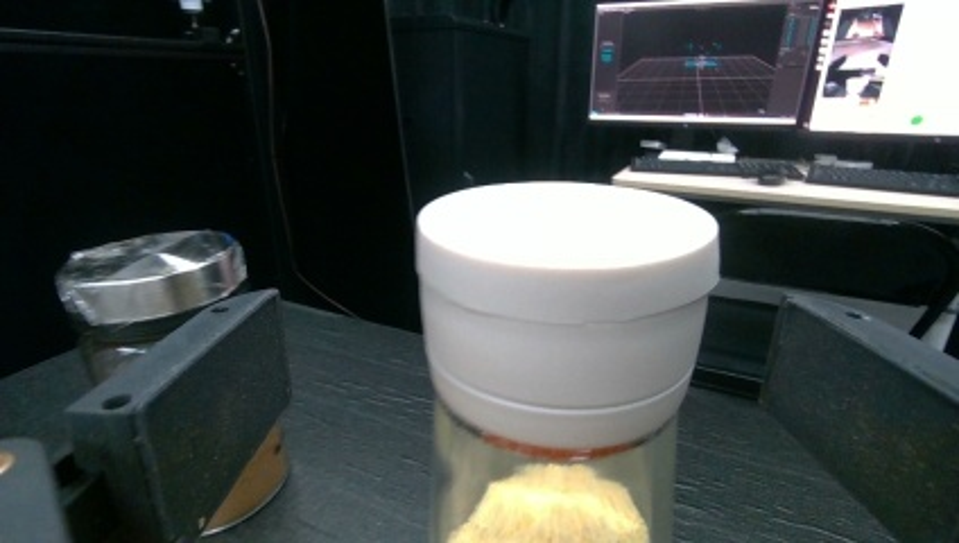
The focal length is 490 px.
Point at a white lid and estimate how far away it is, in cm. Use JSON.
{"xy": [548, 252], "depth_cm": 7.7}
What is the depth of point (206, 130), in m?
1.233
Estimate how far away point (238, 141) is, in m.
1.325
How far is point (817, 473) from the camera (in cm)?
20.9
